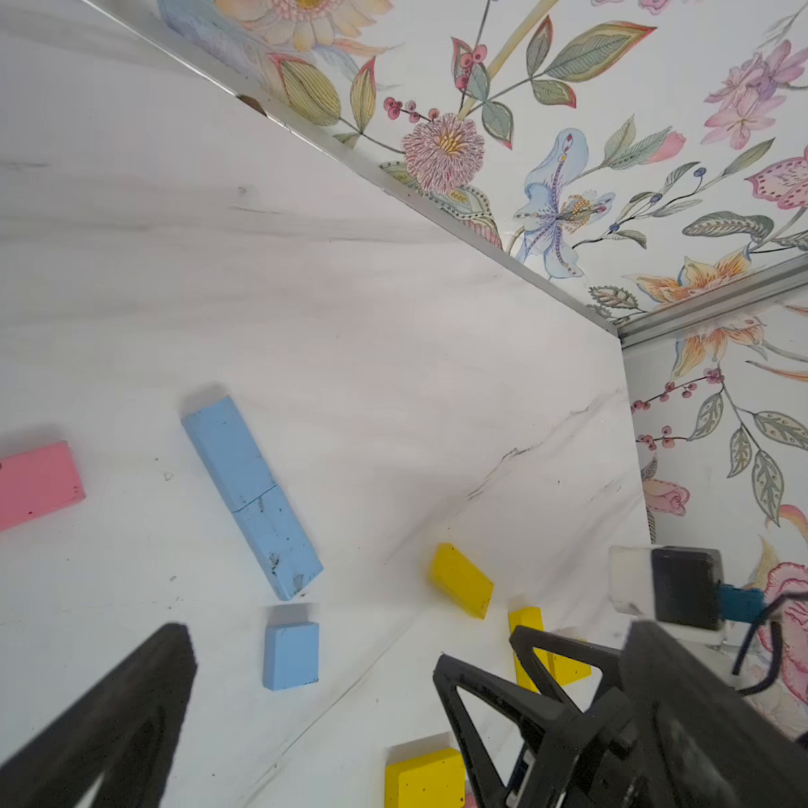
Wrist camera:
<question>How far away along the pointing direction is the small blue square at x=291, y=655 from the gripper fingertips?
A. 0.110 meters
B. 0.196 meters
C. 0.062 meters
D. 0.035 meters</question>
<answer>A. 0.110 meters</answer>
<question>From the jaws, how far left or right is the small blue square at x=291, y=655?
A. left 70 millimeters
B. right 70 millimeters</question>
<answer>A. left 70 millimeters</answer>
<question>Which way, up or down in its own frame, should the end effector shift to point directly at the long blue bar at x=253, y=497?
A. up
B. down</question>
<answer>B. down</answer>
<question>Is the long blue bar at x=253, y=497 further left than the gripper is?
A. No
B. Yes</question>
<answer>B. Yes</answer>
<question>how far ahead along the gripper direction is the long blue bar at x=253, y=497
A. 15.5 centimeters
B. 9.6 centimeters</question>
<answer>A. 15.5 centimeters</answer>
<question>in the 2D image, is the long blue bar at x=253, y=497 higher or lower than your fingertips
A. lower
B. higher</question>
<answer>B. higher</answer>
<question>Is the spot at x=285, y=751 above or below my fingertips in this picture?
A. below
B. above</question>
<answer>A. below</answer>
